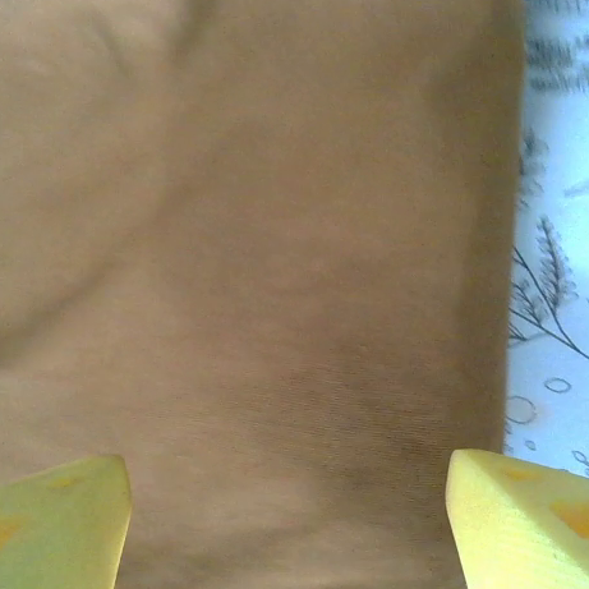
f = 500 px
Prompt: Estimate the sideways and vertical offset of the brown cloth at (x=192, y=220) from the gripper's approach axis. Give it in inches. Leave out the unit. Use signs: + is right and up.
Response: -1.1, 1.1

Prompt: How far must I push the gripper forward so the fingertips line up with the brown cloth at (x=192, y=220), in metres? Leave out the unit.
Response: 0.074

